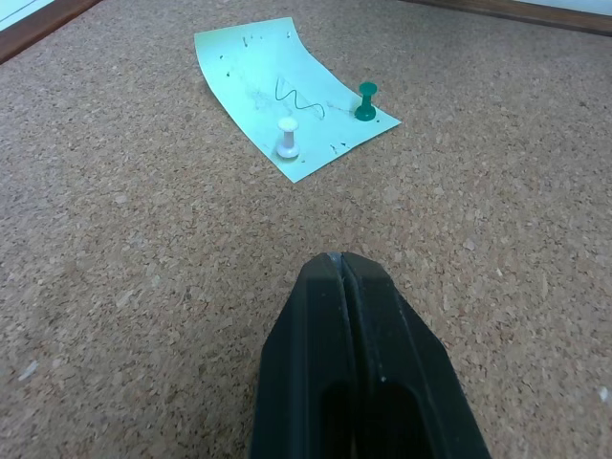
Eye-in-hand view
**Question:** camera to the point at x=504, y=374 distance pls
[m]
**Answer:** 0.091m

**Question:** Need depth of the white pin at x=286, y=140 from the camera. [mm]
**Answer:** 128mm

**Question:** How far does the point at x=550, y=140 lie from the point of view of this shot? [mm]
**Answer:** 141mm

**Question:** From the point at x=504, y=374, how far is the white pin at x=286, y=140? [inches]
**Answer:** 3.7in

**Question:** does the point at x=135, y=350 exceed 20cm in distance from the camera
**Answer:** no

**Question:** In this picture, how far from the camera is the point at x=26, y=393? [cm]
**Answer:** 8.6cm

